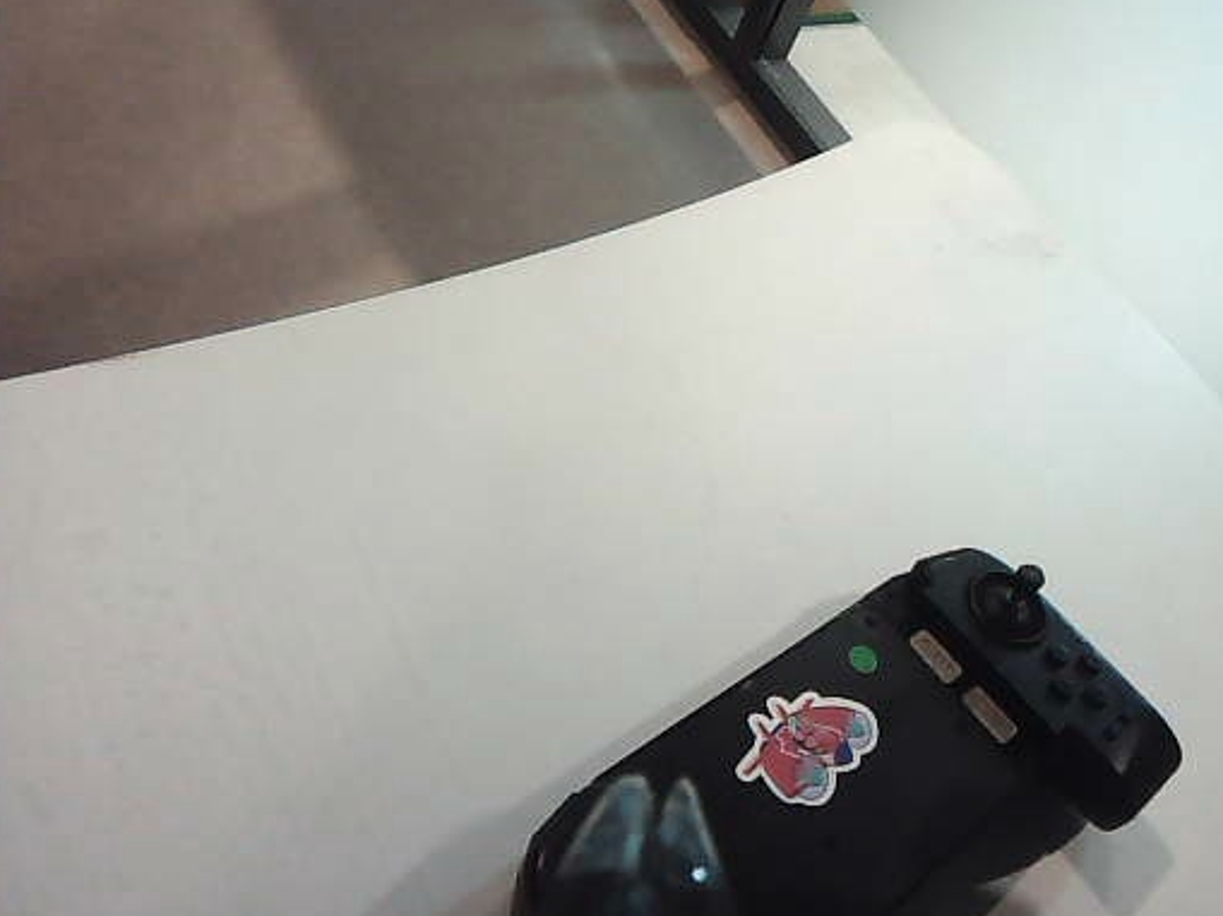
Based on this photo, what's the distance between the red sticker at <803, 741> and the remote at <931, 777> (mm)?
43 mm.
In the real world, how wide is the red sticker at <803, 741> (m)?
0.034 m.
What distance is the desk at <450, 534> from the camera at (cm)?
37.1 cm.
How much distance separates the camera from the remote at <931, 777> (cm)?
34.4 cm.
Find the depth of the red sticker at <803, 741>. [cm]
33.6 cm.
